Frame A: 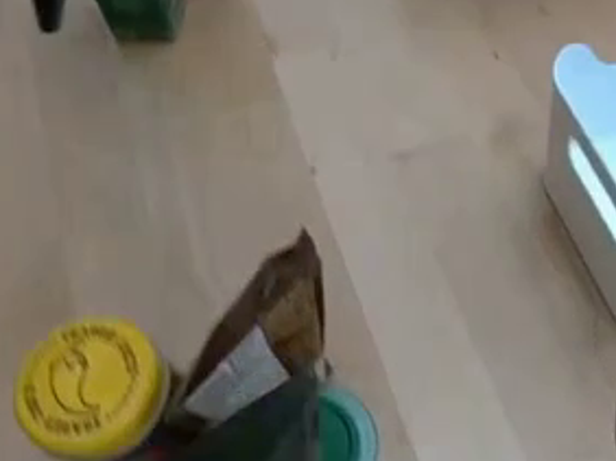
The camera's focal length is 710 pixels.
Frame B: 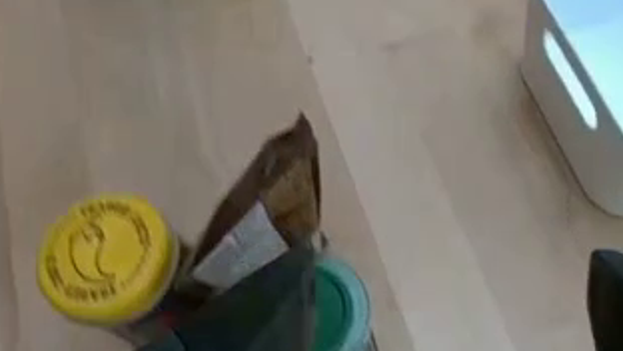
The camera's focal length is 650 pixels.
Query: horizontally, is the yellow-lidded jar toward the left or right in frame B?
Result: left
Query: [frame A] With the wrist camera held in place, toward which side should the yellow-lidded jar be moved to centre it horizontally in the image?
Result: right
